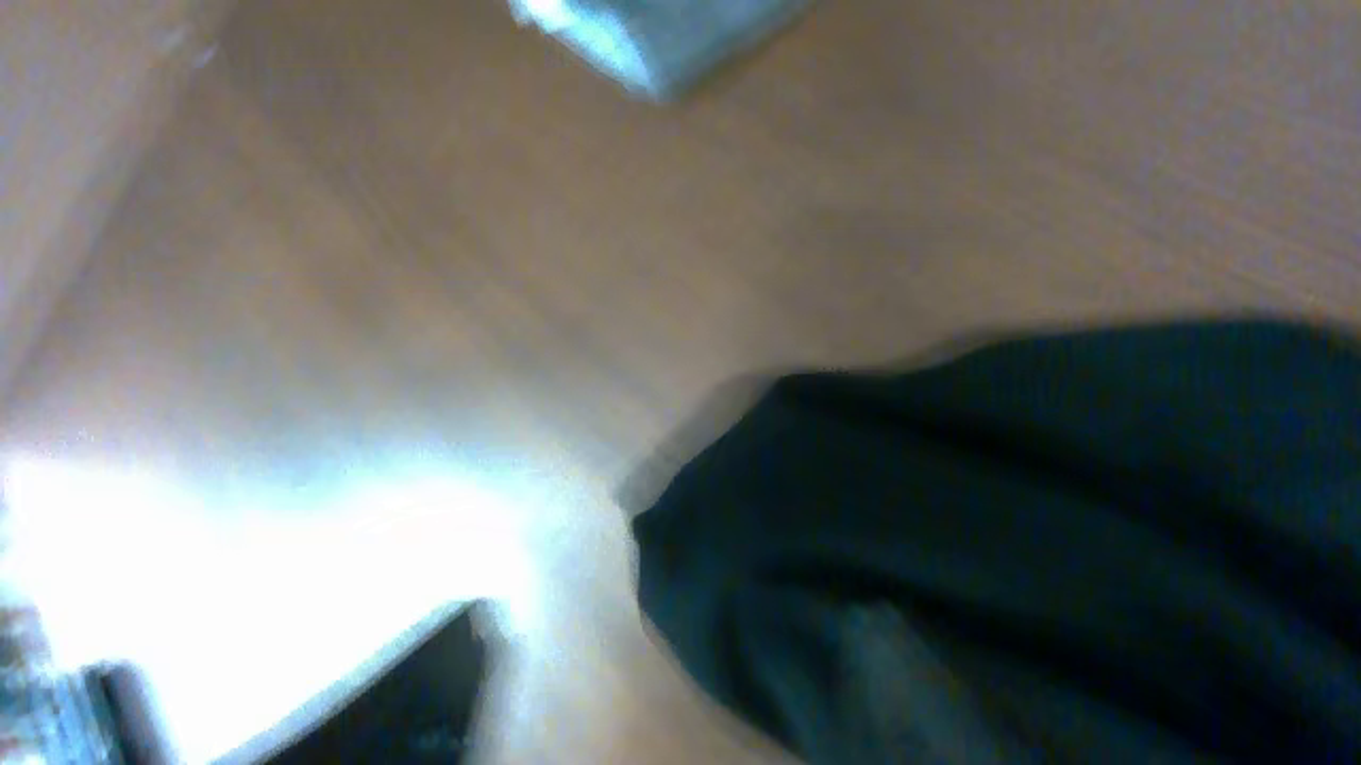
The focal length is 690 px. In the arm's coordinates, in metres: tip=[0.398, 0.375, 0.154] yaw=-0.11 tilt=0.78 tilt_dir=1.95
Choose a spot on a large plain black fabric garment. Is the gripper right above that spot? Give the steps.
Large plain black fabric garment: pixel (1004, 553)
Spot straight below the gripper: (862, 589)
Offset right in the picture ≈ 0.042 m
Offset up in the picture ≈ 0.012 m
Picture right, in the arm's axes = (cos(yaw), sin(yaw)) = (cos(-0.11), sin(-0.11)) = (0.994, -0.110)
Picture up, in the arm's axes = (-sin(yaw), cos(yaw)) = (0.110, 0.994)
Move = offset right × picture right + offset up × picture up = 0.042 × (0.994, -0.110) + 0.012 × (0.110, 0.994) = (0.043, 0.007) m
New position = tip + move = (0.398, 0.375) + (0.043, 0.007) = (0.441, 0.382) m
Distance to move = √(0.043² + 0.007²) = 0.044 m
Lined up (within 0.02 m)? 0.044 ≥ 0.02, so no
